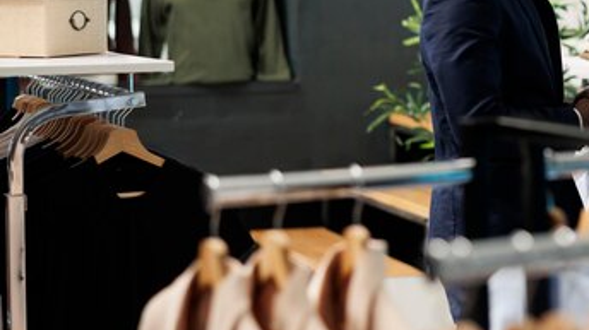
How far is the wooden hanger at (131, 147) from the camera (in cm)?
380.1
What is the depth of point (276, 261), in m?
2.049
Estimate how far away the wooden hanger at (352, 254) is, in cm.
206.1
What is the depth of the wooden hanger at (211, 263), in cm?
202.7
